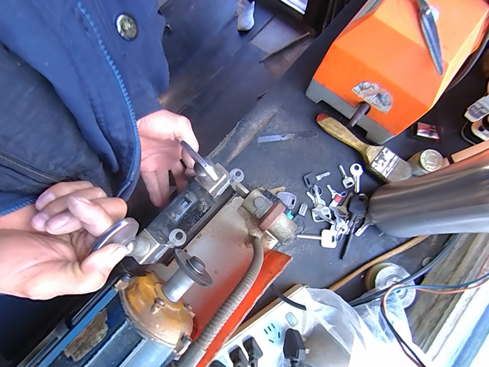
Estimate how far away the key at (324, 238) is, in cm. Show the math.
Opposite edges: (296, 235), (336, 242)
Real size ~ 6.6 cm
Apparent size = sqrt((336 - 296)**2 + (242 - 235)**2) = 41 px
Focal length ~ 240 px
Depth = focal length * real size / apparent size = 240 * 6.6 / 41 = 38.6 cm
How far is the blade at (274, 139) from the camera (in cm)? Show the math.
Opposite edges: (257, 140), (291, 136)
Real size ~ 6.0 cm
Apparent size = sqrt((291 - 257)**2 + (140 - 136)**2) = 34 px
Depth = focal length * real size / apparent size = 240 * 6.0 / 34 = 42.4 cm
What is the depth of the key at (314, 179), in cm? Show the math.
Opposite edges: (307, 187), (329, 172)
Real size ~ 4.6 cm
Apparent size = sqrt((329 - 307)**2 + (187 - 172)**2) = 27 px
Depth = focal length * real size / apparent size = 240 * 4.6 / 27 = 40.9 cm
